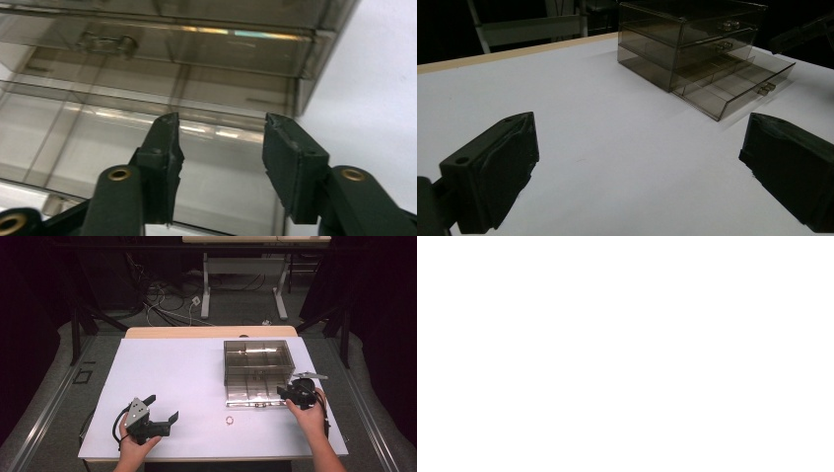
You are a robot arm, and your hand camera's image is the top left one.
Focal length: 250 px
The straight-line distance between the point at column 146, row 112 and the drawer at column 72, row 136 is 0.055 m.
Going straight from the point at column 351, row 71 to the point at column 306, row 66 covers 0.077 m.
Checking the point at column 277, row 234 against the point at column 351, row 71, the farther from the camera turns out to be the point at column 351, row 71.
The distance between the lens and the drawer at column 72, row 136 is 0.175 m.
Seen from the camera, the point at column 48, row 12 lies at a depth of 0.135 m.
The point at column 146, row 112 lies at roughly 0.179 m from the camera.
For the point at column 108, row 153 versus the point at column 36, row 92, the deeper object is the point at column 36, row 92.
